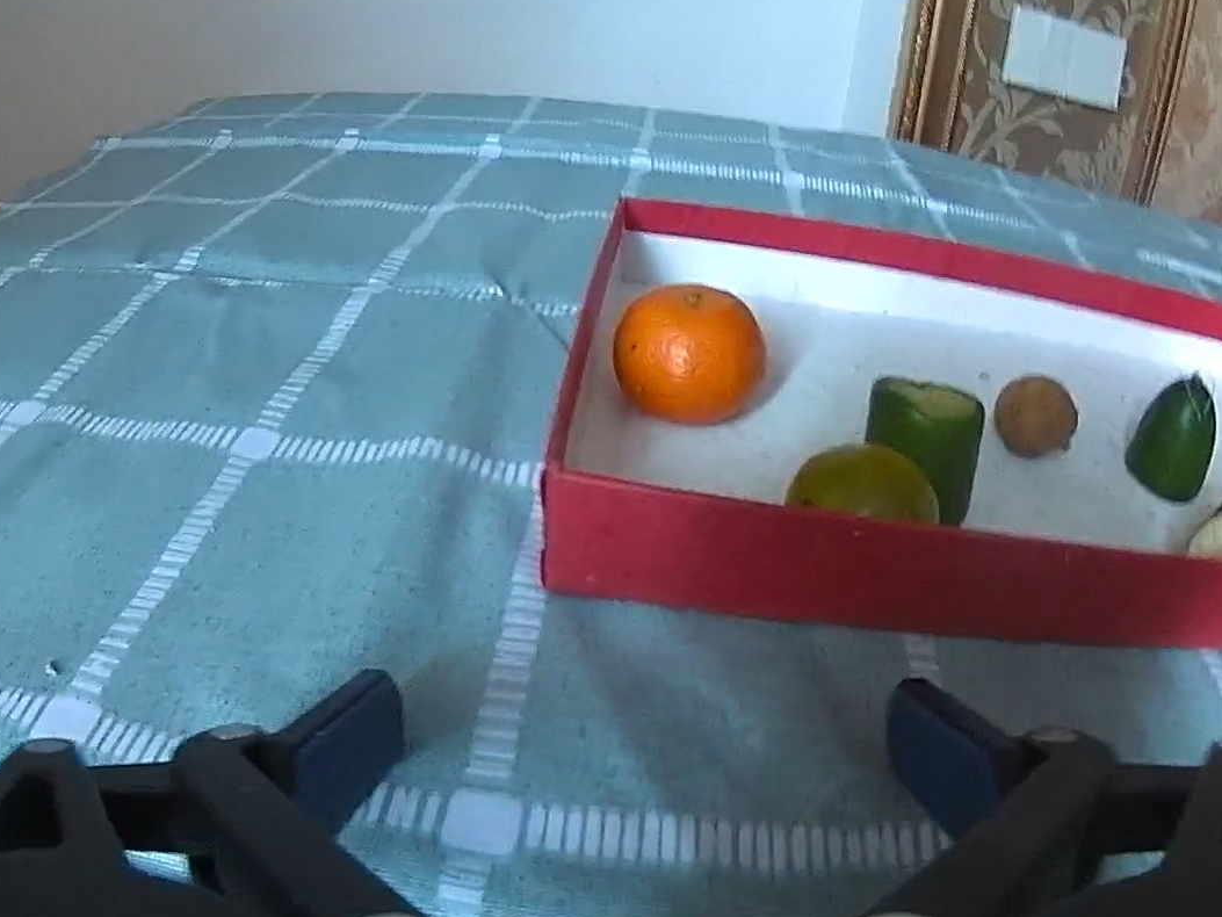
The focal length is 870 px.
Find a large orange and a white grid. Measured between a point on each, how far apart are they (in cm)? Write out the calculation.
Large orange: pixel (691, 354), depth: about 23.3 cm
White grid: pixel (254, 445), depth: about 22.6 cm
Offset in the image plane: about 12.4 cm
Depth offset = 23.3 - 22.6 = 0.7 cm
Total distance = sqrt(offset in the image plane^2 + depth offset^2) = sqrt(12.4^2 + 0.7^2) = 12.4 cm
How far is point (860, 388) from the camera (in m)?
0.28
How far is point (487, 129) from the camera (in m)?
0.53
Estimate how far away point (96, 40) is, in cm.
65.8
